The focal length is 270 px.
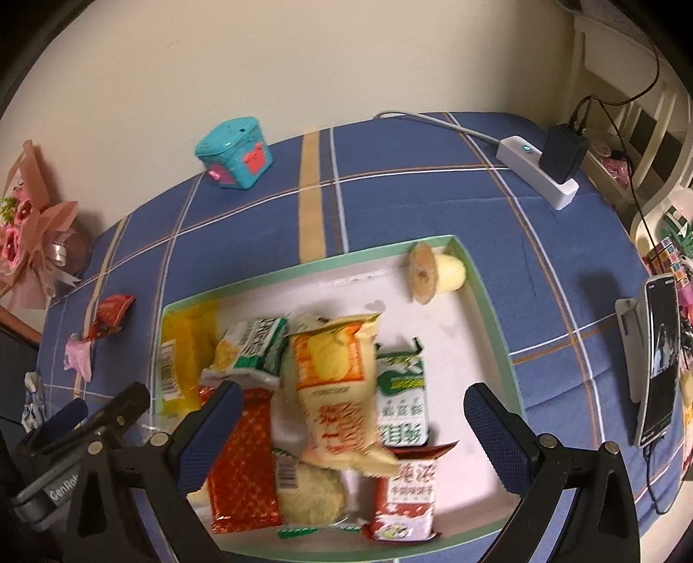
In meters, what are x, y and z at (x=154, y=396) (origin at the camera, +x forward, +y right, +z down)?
(0.221, -0.215, 0.101)

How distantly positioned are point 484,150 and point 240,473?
0.46 m

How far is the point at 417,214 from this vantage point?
253 mm

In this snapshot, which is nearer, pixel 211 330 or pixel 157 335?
pixel 211 330

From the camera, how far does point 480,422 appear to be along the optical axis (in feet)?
0.29

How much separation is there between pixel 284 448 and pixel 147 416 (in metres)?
0.18

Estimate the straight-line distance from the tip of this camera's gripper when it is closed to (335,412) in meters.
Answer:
0.02

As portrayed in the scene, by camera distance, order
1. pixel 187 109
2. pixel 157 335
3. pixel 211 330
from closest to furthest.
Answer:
pixel 211 330 → pixel 157 335 → pixel 187 109

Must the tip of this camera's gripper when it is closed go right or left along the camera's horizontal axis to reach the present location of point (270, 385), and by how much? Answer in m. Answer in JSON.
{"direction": "left", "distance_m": 0.054}

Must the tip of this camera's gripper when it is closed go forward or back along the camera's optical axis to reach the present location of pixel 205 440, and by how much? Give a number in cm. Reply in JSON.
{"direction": "back", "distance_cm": 5.9}

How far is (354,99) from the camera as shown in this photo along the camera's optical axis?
0.32 metres

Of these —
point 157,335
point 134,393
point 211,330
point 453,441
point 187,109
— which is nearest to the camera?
point 134,393

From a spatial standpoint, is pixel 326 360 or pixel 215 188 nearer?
pixel 326 360

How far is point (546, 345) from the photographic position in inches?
7.15

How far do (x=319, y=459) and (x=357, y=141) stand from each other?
0.38 metres

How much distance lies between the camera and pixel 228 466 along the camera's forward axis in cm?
16.0

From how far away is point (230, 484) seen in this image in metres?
0.15

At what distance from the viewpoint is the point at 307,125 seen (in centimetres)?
35.6

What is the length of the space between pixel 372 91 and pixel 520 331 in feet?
1.28

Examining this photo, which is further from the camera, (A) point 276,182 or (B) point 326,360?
(A) point 276,182

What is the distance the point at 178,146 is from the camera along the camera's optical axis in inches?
12.82

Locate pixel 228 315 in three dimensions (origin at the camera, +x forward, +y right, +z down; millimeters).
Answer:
(238, -117, 10)

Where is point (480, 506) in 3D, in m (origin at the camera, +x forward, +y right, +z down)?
(0.140, 0.098, 0.151)

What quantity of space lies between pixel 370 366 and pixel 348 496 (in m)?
0.11

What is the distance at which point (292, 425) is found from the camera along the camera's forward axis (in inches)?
7.48

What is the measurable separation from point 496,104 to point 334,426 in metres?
0.54

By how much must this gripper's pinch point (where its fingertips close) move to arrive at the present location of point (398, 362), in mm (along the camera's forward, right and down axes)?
(43, 31, 1)
